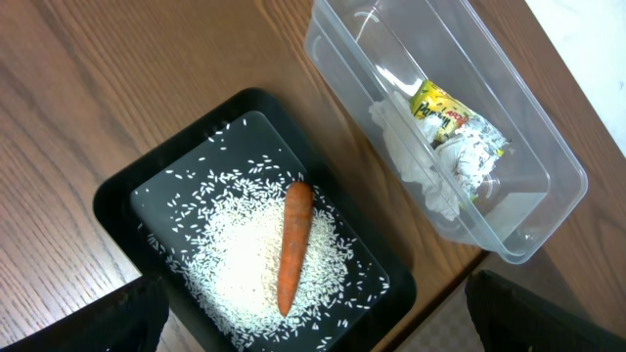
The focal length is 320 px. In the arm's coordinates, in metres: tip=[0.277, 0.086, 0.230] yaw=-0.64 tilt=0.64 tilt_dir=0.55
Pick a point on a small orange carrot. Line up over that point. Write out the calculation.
Small orange carrot: at (293, 244)
Where the gripper would land: (251, 238)
Offset right in the picture: about 0.039 m
Offset up in the picture: about -0.006 m
Picture right, in the arm's axes = (cos(yaw), sin(yaw)) = (cos(-0.64), sin(-0.64)) = (0.802, -0.597)
Picture up, in the arm's axes = (-sin(yaw), cos(yaw)) = (0.597, 0.802)
Move = offset right * picture right + offset up * picture up = 0.039 * (0.802, -0.597) + (-0.006) * (0.597, 0.802) = (0.028, -0.028) m
New position = tip + move = (0.277, 0.086) + (0.028, -0.028) = (0.305, 0.058) m
Length of the move = sqrt(0.028^2 + (-0.028)^2) = 0.040 m
Lined up before moving (within 0.02 m)? 0.040 >= 0.02, so no
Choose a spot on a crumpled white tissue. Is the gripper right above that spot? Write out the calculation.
Crumpled white tissue: at (416, 166)
Where the gripper would land: (251, 238)
Offset right in the picture: about 0.153 m
Offset up in the picture: about 0.072 m
Picture right, in the arm's axes = (cos(yaw), sin(yaw)) = (cos(-0.64), sin(-0.64)) = (0.802, -0.597)
Picture up, in the arm's axes = (-sin(yaw), cos(yaw)) = (0.597, 0.802)
Move = offset right * picture right + offset up * picture up = 0.153 * (0.802, -0.597) + 0.072 * (0.597, 0.802) = (0.166, -0.034) m
New position = tip + move = (0.277, 0.086) + (0.166, -0.034) = (0.443, 0.052) m
Length of the move = sqrt(0.166^2 + (-0.034)^2) = 0.169 m
Lined up (within 0.02 m)? 0.169 >= 0.02, so no
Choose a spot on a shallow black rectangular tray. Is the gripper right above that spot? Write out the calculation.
Shallow black rectangular tray: at (117, 205)
Where the gripper would land: (251, 238)
Offset right in the picture: about -0.123 m
Offset up in the picture: about 0.031 m
Picture right, in the arm's axes = (cos(yaw), sin(yaw)) = (cos(-0.64), sin(-0.64)) = (0.802, -0.597)
Picture up, in the arm's axes = (-sin(yaw), cos(yaw)) = (0.597, 0.802)
Move = offset right * picture right + offset up * picture up = -0.123 * (0.802, -0.597) + 0.031 * (0.597, 0.802) = (-0.080, 0.098) m
New position = tip + move = (0.277, 0.086) + (-0.080, 0.098) = (0.197, 0.184) m
Length of the move = sqrt((-0.080)^2 + 0.098^2) = 0.127 m
Lined up (within 0.02 m)? 0.127 >= 0.02, so no
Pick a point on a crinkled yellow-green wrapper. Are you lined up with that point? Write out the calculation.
Crinkled yellow-green wrapper: at (455, 121)
Where the gripper would land: (251, 238)
Offset right in the picture: about 0.214 m
Offset up in the picture: about 0.128 m
Picture right, in the arm's axes = (cos(yaw), sin(yaw)) = (cos(-0.64), sin(-0.64)) = (0.802, -0.597)
Picture up, in the arm's axes = (-sin(yaw), cos(yaw)) = (0.597, 0.802)
Move = offset right * picture right + offset up * picture up = 0.214 * (0.802, -0.597) + 0.128 * (0.597, 0.802) = (0.248, -0.025) m
New position = tip + move = (0.277, 0.086) + (0.248, -0.025) = (0.525, 0.061) m
Length of the move = sqrt(0.248^2 + (-0.025)^2) = 0.249 m
Lined up (within 0.02 m)? 0.249 >= 0.02, so no
